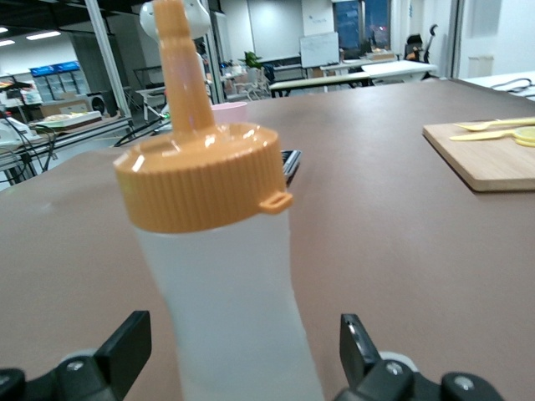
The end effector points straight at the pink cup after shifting 6 cm to the left and 16 cm up.
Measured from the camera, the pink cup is 52 cm away.
